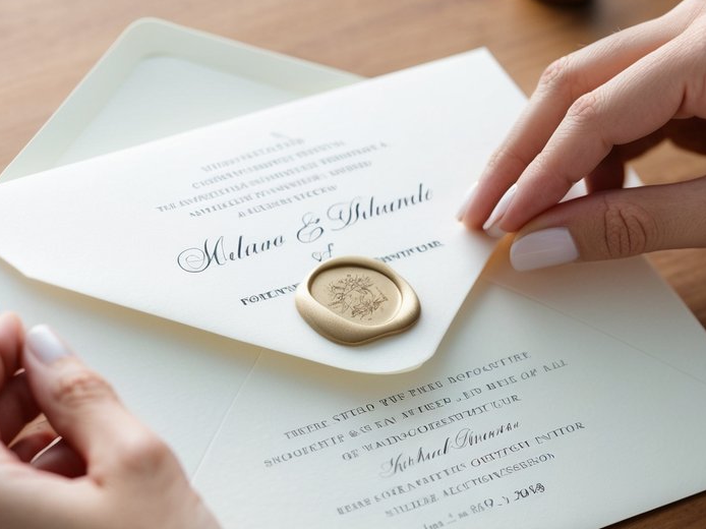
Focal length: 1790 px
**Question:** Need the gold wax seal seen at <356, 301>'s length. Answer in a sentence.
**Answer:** In the real world, the longest dimension of the gold wax seal seen at <356, 301> is about 3.2 centimetres.

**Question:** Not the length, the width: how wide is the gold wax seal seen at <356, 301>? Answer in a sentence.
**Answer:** The estimated width of the gold wax seal seen at <356, 301> is 2.2 centimetres.

